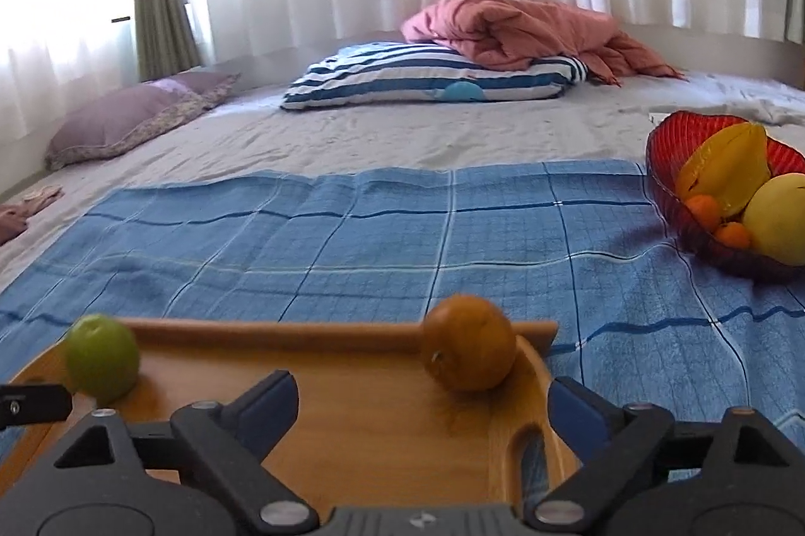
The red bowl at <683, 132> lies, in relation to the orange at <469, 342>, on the right side of it in the image.
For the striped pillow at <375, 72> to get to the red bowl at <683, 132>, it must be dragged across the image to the right.
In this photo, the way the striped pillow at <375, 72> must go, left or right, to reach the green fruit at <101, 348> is left.
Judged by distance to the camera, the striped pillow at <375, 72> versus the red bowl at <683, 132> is farther.
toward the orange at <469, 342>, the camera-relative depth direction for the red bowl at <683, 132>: closer
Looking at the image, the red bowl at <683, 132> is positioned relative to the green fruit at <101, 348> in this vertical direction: up.
